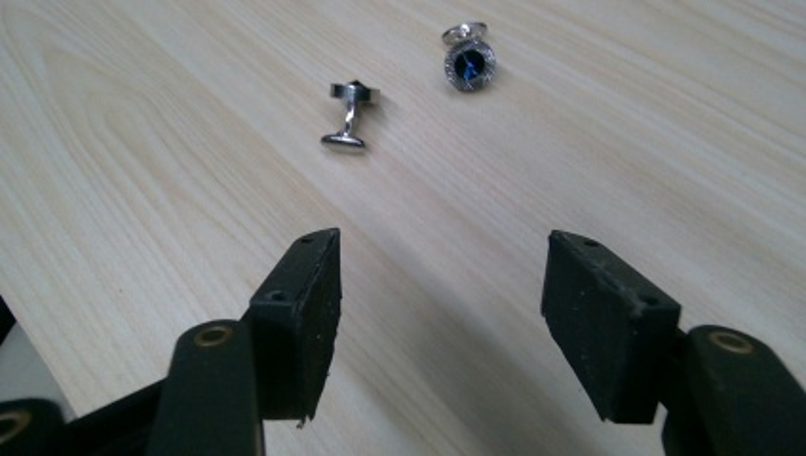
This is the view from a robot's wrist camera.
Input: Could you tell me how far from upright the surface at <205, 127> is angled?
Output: around 90°
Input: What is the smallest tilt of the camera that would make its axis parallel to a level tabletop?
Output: around 71°
